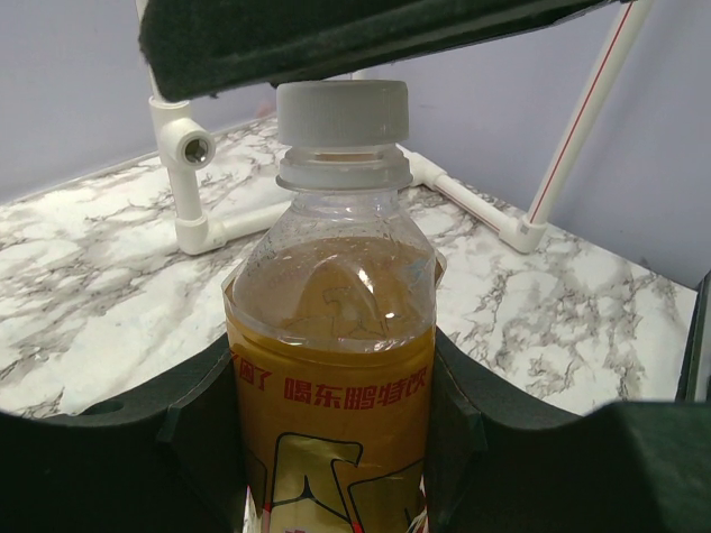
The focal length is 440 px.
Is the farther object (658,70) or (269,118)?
(269,118)

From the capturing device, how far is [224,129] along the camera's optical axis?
2.435 ft

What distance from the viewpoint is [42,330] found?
0.40 m

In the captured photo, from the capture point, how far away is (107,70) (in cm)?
56.7

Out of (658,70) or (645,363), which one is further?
(658,70)

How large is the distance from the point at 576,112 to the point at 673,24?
179mm

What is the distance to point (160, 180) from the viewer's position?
605 millimetres

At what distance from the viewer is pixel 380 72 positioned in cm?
75.7

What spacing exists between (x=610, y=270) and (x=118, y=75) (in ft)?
2.31

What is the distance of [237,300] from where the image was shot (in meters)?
0.10

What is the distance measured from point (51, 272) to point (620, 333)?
620 millimetres

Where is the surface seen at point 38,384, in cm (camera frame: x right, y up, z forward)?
(-25.9, -9.6, 35.6)

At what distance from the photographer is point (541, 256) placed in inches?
23.15

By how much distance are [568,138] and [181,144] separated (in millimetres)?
397

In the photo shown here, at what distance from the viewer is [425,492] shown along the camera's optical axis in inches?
4.51

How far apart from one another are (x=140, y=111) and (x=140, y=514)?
0.68 metres

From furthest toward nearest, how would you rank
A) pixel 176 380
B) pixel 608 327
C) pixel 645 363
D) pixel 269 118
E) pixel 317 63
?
1. pixel 269 118
2. pixel 608 327
3. pixel 645 363
4. pixel 176 380
5. pixel 317 63

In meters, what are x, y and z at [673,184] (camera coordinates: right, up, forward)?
(0.423, 0.109, 0.577)

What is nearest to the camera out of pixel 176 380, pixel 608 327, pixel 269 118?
pixel 176 380

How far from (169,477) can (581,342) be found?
1.620ft

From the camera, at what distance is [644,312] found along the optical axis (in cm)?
52.8

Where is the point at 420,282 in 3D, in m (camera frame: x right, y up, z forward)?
(0.015, -0.004, 0.103)

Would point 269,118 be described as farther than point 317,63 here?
Yes
